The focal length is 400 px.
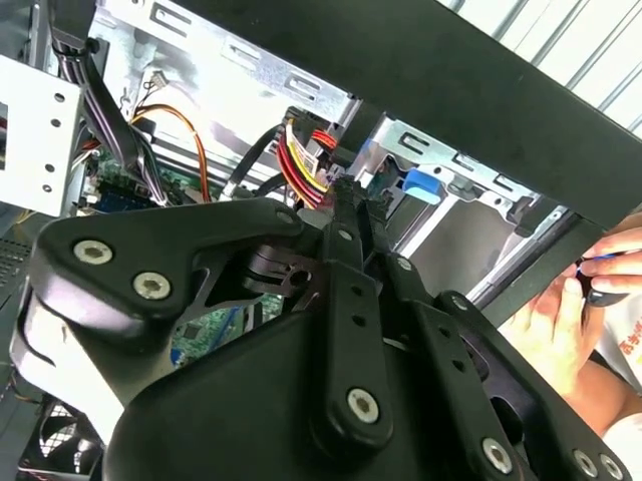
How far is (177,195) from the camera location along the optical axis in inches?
10.62

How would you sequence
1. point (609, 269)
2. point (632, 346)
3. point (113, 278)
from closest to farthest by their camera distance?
point (113, 278) → point (609, 269) → point (632, 346)

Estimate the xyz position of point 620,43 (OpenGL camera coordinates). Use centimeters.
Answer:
(22.7, 14.7, -29.7)

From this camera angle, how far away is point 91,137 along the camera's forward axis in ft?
0.90

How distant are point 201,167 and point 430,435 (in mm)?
266

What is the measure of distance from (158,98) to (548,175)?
0.26 metres

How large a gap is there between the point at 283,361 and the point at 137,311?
27 mm

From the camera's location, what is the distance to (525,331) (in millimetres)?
448

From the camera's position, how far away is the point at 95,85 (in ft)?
0.54

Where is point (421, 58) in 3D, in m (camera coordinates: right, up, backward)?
(0.033, 0.058, -0.128)

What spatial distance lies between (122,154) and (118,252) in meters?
0.14

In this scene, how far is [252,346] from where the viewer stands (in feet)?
0.25

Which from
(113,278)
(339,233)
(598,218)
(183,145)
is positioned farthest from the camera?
(183,145)

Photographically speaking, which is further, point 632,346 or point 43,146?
point 632,346

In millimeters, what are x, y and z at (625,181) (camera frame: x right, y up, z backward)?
(125, 23, -161)

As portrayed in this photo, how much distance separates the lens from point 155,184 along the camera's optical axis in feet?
0.81

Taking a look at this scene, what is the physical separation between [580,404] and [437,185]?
0.56m

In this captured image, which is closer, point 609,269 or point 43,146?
point 43,146

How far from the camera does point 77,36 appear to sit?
0.390ft

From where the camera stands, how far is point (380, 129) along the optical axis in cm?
14.6

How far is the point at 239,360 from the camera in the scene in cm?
7.1

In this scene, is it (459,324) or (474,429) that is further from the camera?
(459,324)

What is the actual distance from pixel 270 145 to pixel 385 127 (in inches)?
7.35
